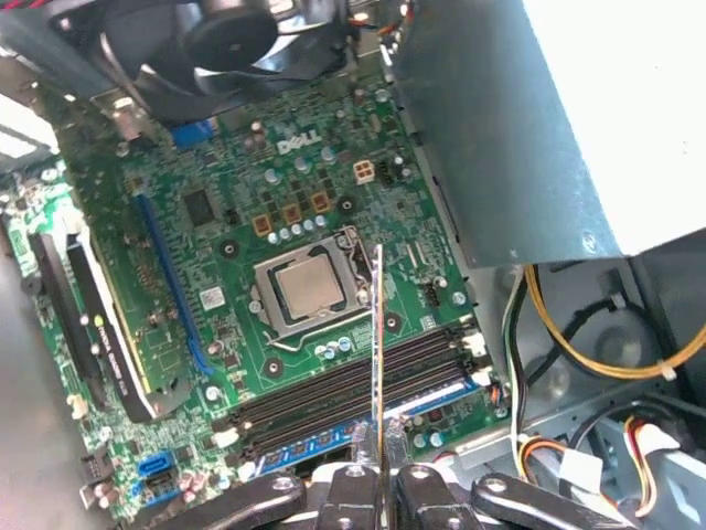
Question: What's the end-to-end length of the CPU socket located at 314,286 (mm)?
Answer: Around 67 mm, longest side.

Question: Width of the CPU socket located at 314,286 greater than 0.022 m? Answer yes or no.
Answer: Yes

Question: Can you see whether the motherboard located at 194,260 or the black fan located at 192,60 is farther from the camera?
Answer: Probably the motherboard.

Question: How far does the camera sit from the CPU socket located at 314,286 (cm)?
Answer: Close to 25.7 cm.

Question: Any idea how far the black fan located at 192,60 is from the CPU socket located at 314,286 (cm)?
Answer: ~13.4 cm

